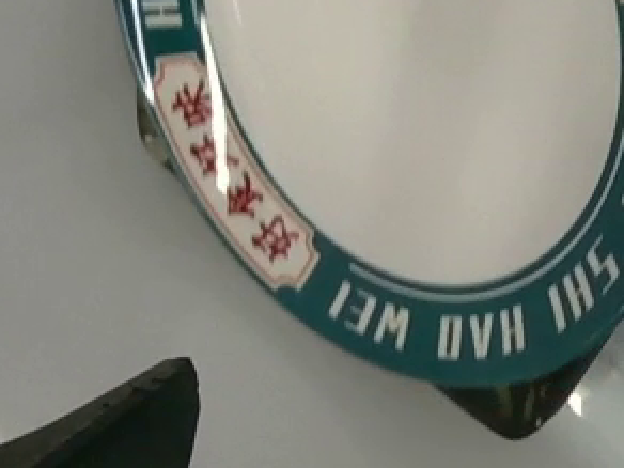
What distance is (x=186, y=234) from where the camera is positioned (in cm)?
31.5

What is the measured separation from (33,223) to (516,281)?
0.561 ft

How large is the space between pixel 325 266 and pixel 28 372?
0.10 meters

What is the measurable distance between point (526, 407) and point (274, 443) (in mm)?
79

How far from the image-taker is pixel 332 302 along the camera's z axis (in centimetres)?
25.8

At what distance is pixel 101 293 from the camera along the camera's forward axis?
29.4 centimetres

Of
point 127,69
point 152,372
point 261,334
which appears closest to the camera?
point 152,372

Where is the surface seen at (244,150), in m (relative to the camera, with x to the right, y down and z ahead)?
(-0.020, -0.025, 0.265)

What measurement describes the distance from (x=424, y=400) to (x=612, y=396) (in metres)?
0.06

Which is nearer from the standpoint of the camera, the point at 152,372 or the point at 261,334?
the point at 152,372

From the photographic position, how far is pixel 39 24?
287mm

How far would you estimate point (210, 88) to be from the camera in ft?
0.87

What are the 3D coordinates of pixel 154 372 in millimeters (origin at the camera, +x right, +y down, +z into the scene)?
(-26, 23, 147)

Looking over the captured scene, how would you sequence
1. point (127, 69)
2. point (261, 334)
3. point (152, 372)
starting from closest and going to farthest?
point (152, 372), point (261, 334), point (127, 69)

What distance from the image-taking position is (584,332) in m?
0.20

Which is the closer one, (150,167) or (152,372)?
(152,372)

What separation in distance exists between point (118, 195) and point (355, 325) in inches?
4.29

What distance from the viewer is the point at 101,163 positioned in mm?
317

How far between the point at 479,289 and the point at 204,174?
98 mm

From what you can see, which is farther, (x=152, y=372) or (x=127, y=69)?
(x=127, y=69)

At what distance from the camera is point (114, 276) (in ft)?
0.98

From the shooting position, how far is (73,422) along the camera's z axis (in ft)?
0.40

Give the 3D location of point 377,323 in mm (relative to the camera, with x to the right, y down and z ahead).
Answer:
(20, 27, 251)
